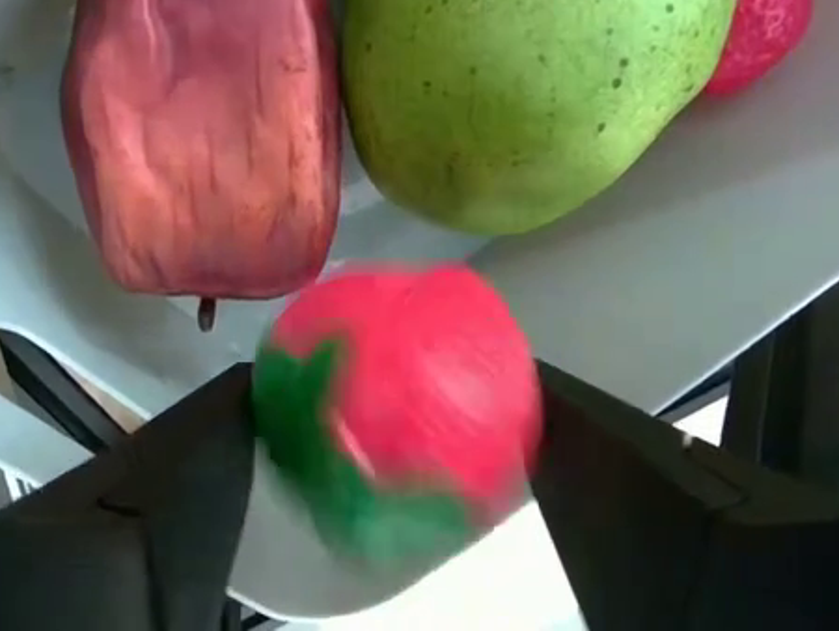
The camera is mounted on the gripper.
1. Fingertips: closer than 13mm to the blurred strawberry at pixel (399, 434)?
No
